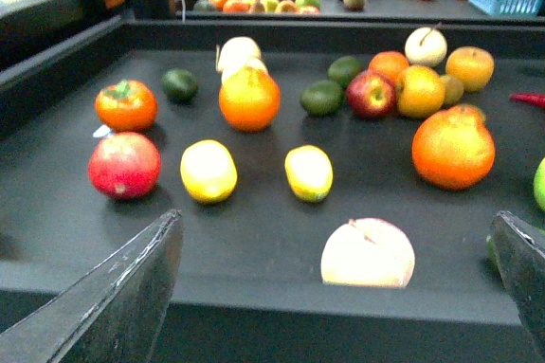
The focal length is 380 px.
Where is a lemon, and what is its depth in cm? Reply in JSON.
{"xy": [309, 173], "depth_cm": 45.6}
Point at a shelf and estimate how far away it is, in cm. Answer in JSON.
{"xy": [245, 240], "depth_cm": 41.4}
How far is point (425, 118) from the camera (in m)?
0.66
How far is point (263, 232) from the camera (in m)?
0.42
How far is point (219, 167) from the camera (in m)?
0.45
